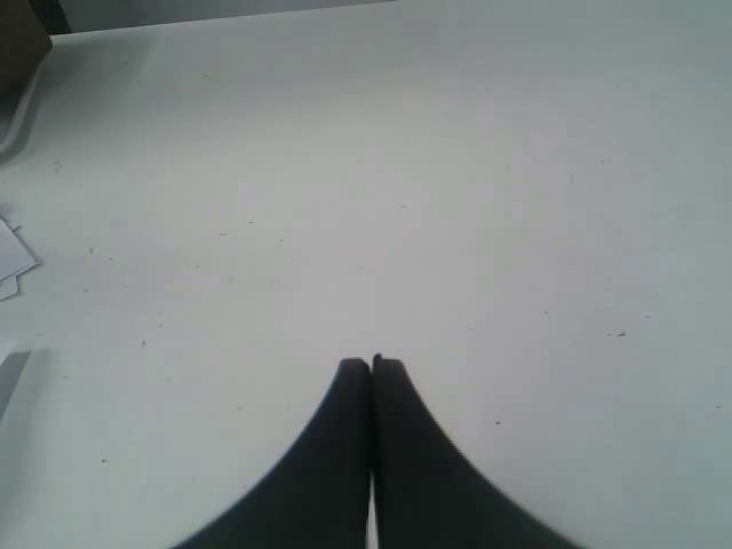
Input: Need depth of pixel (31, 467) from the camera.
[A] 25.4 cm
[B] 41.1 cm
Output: A
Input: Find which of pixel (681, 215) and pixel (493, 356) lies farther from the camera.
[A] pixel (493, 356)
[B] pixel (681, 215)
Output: B
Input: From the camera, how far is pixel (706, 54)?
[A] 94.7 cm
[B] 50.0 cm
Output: B
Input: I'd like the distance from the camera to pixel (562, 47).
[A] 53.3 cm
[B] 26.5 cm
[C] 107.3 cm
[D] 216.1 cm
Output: A
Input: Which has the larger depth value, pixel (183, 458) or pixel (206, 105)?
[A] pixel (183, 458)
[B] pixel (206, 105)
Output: B
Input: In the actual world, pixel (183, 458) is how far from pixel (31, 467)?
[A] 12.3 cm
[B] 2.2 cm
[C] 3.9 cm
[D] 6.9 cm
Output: D
